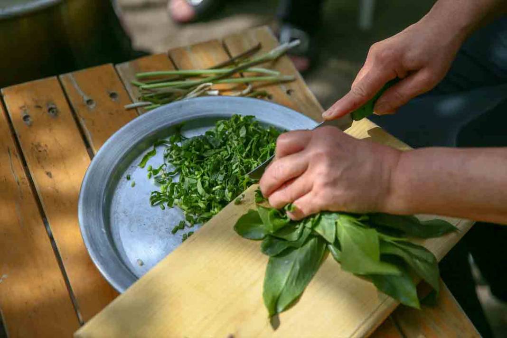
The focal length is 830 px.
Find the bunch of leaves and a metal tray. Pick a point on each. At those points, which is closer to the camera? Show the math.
Bunch of leaves: pixel (347, 246), depth ≈ 94.6 cm
Metal tray: pixel (127, 205), depth ≈ 108.5 cm
Comparison: 94.6 < 108.5
Closer to the camera: bunch of leaves
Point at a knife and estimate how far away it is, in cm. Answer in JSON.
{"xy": [353, 114], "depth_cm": 107.5}
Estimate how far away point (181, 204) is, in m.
1.072
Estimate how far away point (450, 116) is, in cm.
125.0
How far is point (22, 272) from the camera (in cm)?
104.3
